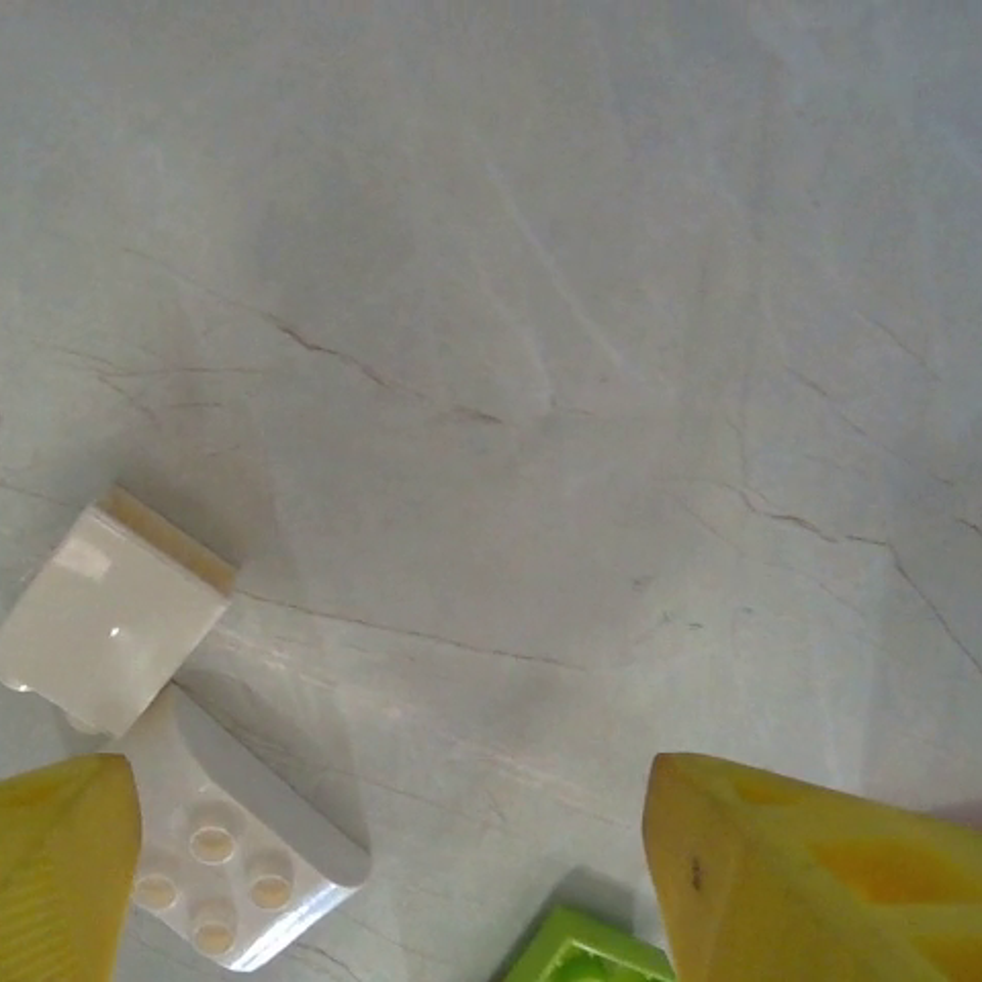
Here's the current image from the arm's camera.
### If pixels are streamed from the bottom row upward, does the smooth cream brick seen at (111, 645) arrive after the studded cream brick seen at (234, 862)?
Yes

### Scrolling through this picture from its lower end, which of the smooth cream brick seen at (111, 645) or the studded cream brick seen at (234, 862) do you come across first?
The studded cream brick

